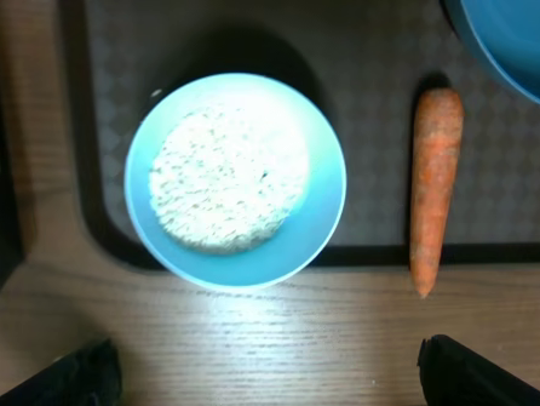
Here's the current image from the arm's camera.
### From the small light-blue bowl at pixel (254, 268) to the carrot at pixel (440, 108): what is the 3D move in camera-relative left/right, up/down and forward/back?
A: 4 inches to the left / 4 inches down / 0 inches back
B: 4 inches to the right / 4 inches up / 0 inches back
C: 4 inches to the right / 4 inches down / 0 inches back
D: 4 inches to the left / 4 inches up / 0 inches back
B

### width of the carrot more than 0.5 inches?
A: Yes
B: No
A

